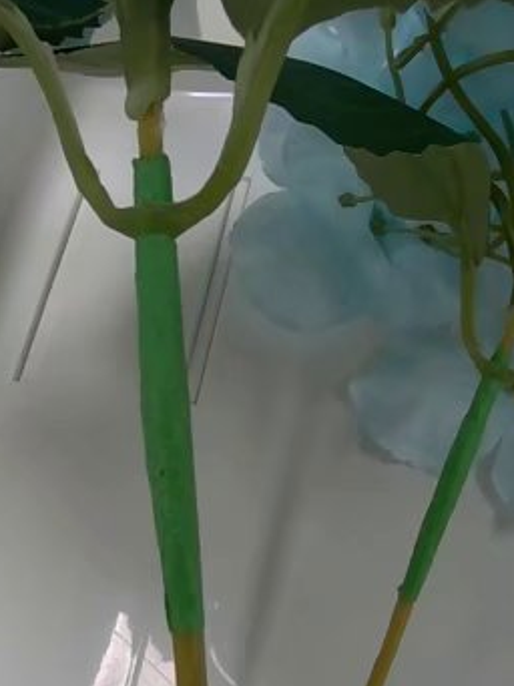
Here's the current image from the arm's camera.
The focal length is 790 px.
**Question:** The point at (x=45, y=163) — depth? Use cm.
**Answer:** 25.4 cm

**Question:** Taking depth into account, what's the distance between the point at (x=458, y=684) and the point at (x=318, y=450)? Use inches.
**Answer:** 2.4 in

